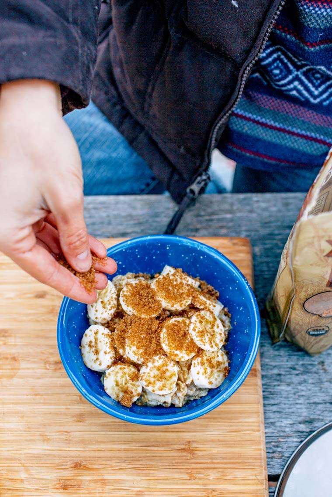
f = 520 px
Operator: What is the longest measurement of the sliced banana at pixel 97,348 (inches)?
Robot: 1.4 in or so.
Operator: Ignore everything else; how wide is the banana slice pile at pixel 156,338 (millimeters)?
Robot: About 104 mm.
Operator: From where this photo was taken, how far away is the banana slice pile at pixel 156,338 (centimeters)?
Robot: About 38.7 cm from the camera.
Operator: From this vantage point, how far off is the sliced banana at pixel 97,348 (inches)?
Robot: 15.0 in from the camera.
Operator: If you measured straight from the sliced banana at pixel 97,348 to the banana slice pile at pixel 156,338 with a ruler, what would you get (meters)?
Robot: Roughly 0.044 m.
